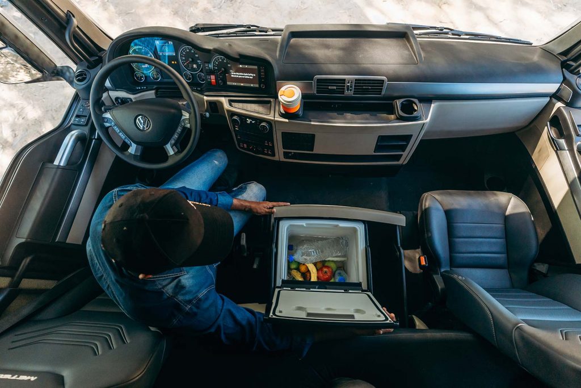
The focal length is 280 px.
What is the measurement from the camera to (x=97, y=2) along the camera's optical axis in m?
2.93

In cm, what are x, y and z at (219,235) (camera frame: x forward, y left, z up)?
(108, 28, -16)

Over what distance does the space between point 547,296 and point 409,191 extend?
1121 mm

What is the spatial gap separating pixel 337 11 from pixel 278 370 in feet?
10.7

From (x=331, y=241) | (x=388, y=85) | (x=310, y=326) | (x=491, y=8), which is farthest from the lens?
(x=491, y=8)

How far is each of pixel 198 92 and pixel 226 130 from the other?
57 centimetres

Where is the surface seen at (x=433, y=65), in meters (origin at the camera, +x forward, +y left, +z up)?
(1.54, -0.79, 0.71)

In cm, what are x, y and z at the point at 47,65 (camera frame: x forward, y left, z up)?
(168, 147, 78)

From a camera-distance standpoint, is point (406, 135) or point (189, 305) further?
point (406, 135)

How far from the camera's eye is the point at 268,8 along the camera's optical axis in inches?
117

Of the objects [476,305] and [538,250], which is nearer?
[476,305]

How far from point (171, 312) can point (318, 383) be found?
0.72 meters

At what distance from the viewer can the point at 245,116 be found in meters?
1.68

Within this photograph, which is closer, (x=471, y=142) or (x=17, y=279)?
(x=17, y=279)

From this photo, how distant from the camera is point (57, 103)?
1.96 metres

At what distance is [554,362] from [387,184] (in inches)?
61.1

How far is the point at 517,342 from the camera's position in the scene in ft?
3.38

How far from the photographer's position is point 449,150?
2379 mm

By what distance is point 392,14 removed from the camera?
9.57 feet

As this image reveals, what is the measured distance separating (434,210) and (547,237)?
82cm

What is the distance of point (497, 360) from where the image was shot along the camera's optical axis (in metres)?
1.21

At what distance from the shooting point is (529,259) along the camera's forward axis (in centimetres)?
163

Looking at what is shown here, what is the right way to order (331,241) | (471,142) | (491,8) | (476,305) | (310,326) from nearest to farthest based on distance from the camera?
(310,326) → (476,305) → (331,241) → (471,142) → (491,8)
